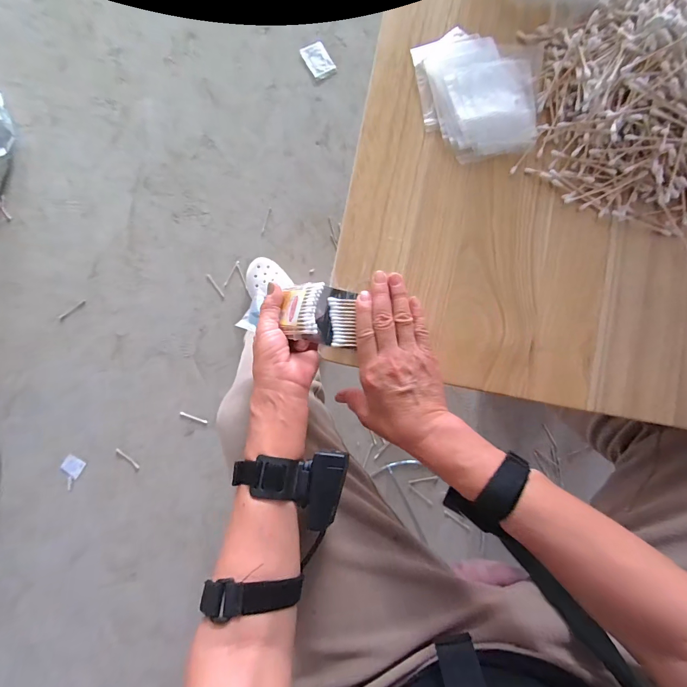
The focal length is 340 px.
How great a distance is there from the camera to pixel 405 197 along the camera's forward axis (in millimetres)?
385

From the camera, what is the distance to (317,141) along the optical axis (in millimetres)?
923

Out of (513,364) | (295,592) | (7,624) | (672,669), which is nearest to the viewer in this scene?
(672,669)

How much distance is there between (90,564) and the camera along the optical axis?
0.823 meters

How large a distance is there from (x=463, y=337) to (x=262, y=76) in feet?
3.267

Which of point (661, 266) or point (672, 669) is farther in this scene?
point (661, 266)

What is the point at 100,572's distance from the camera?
825mm

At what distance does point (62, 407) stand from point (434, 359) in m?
0.947

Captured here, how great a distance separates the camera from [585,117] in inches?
14.28

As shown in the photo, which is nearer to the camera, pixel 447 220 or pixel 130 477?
pixel 447 220

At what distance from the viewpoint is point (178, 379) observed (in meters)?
0.867

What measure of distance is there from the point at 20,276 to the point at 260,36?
2.958 ft

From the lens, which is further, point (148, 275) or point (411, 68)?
point (148, 275)

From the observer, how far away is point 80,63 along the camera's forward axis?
0.939m

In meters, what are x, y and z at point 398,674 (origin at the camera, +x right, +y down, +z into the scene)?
(0.051, 0.304, 0.314)

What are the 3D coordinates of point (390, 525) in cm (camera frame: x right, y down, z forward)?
(5.4, 20.9, 39.2)

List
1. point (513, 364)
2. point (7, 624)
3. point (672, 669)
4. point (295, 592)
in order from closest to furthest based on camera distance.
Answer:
point (672, 669), point (295, 592), point (513, 364), point (7, 624)

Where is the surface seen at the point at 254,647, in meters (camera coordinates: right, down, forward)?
(-0.065, 0.222, 0.250)

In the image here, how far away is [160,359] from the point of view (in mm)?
900

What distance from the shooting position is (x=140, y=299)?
0.898 meters

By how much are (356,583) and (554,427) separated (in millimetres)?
740

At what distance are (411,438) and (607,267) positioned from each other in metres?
0.292

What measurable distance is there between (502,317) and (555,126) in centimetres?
22.1
